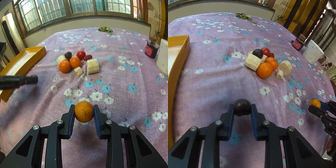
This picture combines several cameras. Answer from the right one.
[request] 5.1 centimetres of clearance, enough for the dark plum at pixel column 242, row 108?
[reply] yes
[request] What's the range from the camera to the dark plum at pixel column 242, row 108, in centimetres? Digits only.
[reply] 10.9
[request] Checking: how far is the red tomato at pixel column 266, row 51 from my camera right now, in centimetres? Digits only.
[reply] 20.4
